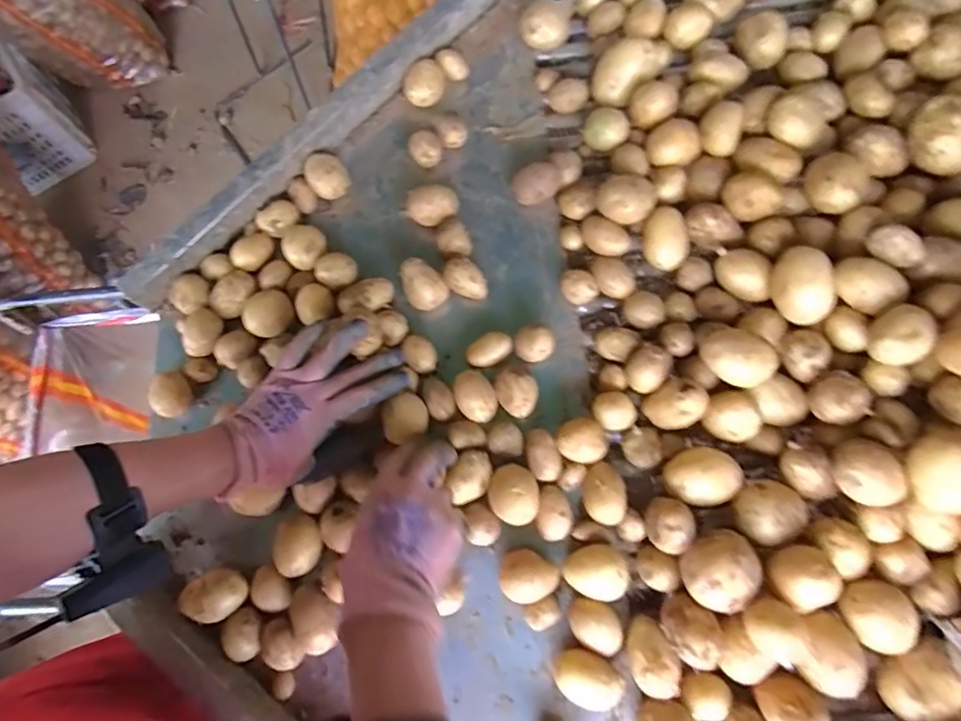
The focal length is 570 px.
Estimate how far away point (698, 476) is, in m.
0.458
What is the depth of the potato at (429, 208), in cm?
60.1
